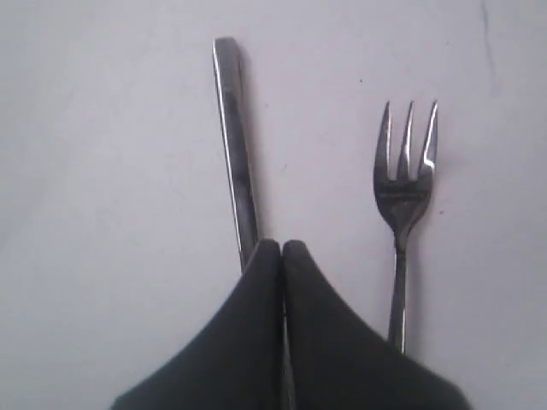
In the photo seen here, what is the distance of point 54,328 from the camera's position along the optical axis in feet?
0.71

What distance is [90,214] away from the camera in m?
0.21

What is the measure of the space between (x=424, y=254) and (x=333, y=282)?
42mm

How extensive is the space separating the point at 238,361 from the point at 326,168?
0.13 meters

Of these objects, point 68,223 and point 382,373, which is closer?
point 382,373

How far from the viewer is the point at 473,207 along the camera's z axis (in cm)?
18.2

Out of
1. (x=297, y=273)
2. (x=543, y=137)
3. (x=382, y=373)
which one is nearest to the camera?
(x=382, y=373)

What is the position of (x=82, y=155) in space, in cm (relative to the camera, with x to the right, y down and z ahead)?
(-9.2, -1.5, 20.5)

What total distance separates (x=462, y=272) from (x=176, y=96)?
0.15m

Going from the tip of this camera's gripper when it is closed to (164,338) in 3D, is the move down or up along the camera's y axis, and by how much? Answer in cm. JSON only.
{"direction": "down", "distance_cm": 4.4}

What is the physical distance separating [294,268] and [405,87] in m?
0.11

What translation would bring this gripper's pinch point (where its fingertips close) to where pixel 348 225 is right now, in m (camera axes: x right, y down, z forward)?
(0.035, -0.014, 0.069)

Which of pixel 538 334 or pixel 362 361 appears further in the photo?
pixel 538 334

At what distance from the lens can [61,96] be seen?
0.665 ft

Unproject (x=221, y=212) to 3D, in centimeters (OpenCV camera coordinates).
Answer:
(-2.4, 1.2, 19.8)

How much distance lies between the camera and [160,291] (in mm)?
207

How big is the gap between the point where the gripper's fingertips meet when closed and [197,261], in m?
0.09

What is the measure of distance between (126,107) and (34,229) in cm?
7.9

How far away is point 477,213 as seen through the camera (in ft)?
0.60

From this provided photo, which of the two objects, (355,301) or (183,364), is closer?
(183,364)

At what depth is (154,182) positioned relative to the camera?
0.20 metres

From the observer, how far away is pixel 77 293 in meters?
0.21

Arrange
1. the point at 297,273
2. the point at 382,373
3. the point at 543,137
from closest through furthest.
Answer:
the point at 382,373, the point at 297,273, the point at 543,137

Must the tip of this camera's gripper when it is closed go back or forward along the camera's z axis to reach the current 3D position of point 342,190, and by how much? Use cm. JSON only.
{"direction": "forward", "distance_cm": 6.8}

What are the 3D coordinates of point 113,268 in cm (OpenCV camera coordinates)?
(-7.9, 4.1, 20.9)

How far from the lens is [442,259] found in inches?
7.31

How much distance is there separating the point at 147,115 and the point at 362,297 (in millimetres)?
130
